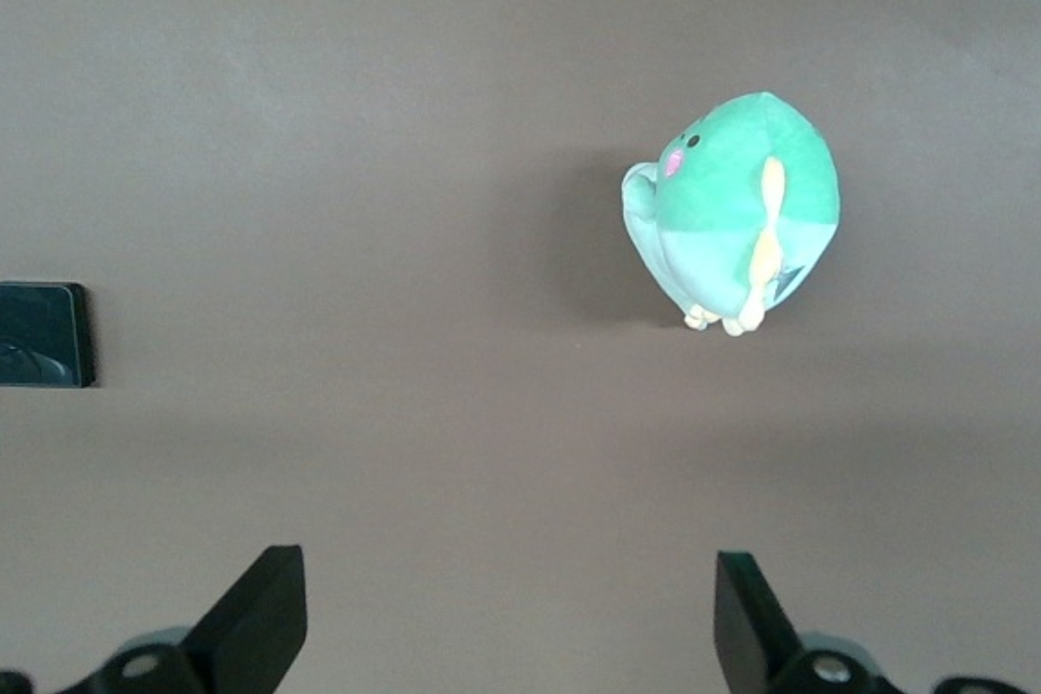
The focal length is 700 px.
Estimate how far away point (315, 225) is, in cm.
54.9
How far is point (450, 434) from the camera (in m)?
0.577
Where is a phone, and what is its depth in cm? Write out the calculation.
Location: (38, 335)
Edges: (37, 282), (37, 385)
Apparent span = 385 - 282 = 103 px
Real span: about 8.3 cm
Depth = focal length * real span / apparent span = 700 * 8.3 / 103 = 56.4 cm
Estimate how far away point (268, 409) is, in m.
0.574
